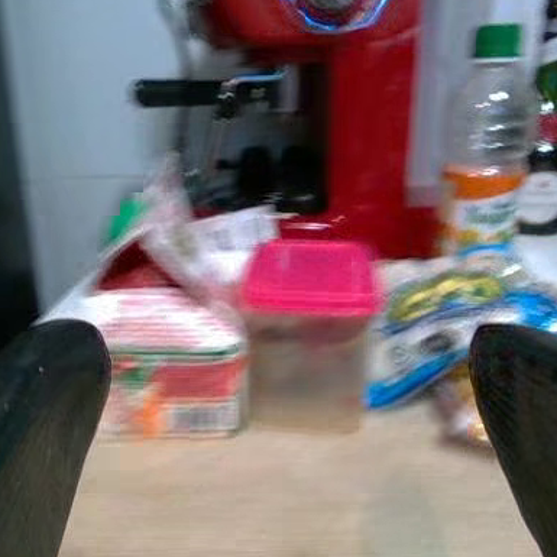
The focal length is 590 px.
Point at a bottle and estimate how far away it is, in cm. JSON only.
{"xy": [485, 169], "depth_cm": 37.8}
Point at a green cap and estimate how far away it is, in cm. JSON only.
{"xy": [498, 39], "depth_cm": 36.5}
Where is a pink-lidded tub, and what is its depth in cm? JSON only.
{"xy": [311, 295], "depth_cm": 25.8}
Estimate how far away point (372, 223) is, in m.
0.528
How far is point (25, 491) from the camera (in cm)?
6.7
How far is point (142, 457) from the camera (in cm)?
24.4
